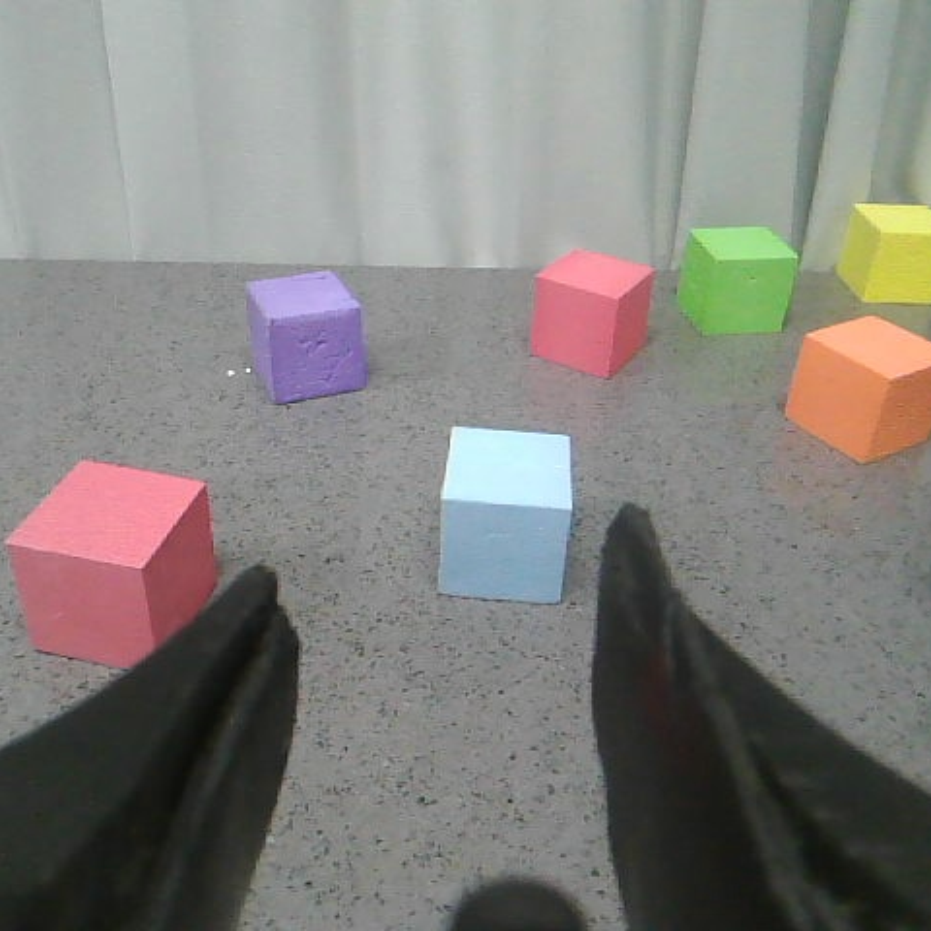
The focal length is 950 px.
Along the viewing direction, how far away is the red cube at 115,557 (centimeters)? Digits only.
38
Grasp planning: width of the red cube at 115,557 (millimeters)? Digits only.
92
